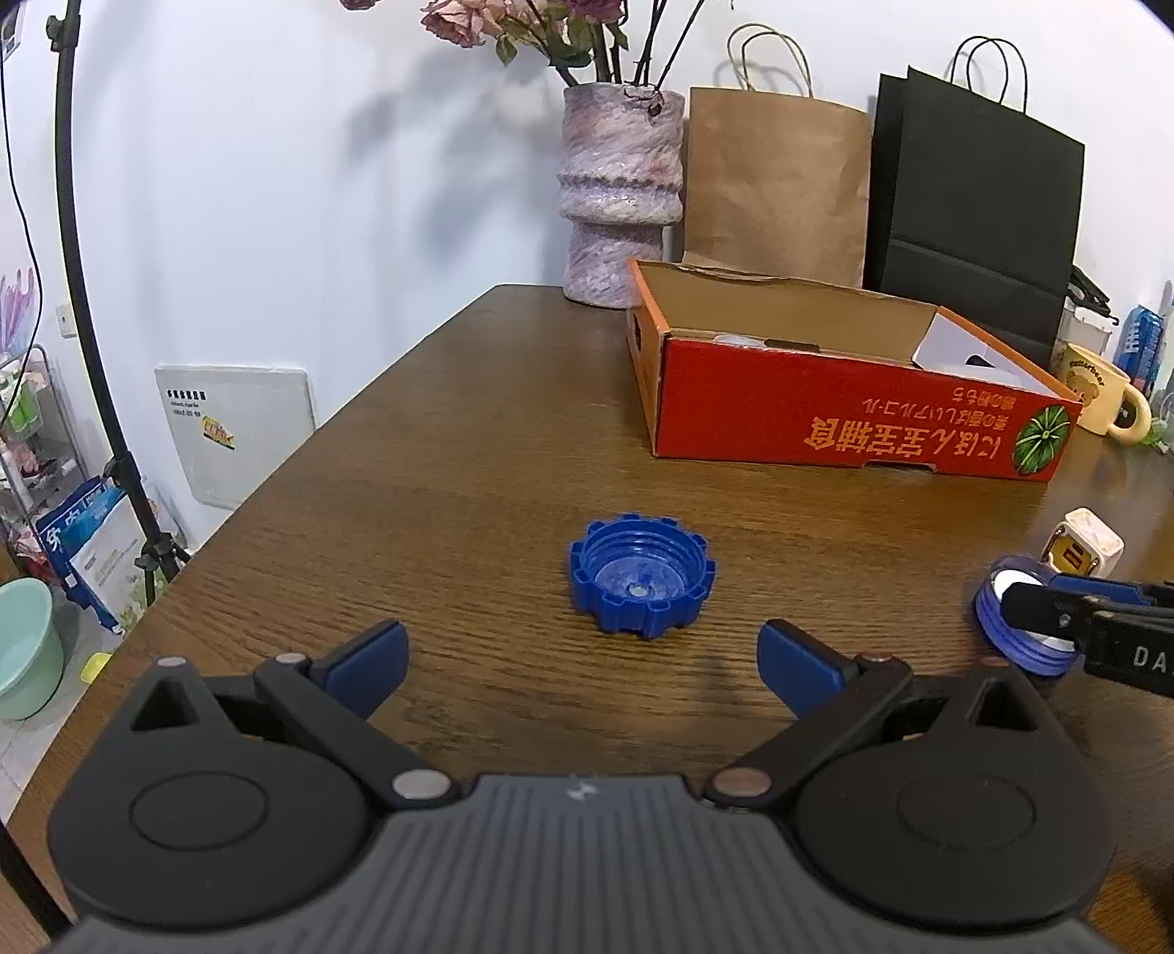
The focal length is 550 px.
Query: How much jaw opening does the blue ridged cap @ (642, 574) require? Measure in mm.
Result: 52 millimetres
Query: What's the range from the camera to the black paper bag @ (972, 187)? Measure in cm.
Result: 39.9 centimetres
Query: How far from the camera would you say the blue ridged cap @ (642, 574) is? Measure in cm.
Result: 20.7 centimetres
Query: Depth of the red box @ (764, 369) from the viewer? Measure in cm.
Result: 26.6 centimetres
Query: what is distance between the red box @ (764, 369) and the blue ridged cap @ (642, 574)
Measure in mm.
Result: 131 millimetres
